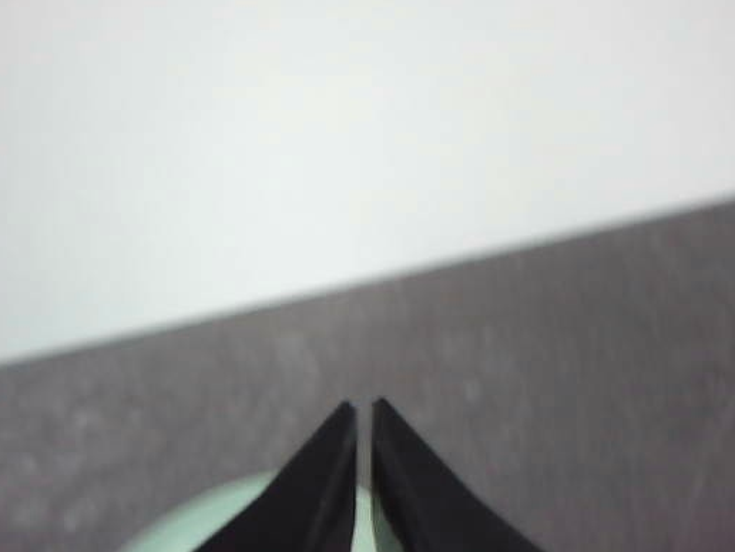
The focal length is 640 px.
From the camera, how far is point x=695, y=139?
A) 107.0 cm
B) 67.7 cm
B) 67.7 cm
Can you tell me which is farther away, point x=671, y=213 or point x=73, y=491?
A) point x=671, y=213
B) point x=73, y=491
A) point x=671, y=213
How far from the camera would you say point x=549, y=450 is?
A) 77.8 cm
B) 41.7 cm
B) 41.7 cm
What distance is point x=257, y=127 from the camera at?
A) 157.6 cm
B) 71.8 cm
B) 71.8 cm
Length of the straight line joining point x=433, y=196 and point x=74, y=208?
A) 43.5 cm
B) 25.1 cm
A) 43.5 cm
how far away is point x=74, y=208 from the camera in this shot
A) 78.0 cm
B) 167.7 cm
A) 78.0 cm
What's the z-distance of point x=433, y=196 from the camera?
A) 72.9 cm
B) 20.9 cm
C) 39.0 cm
A) 72.9 cm
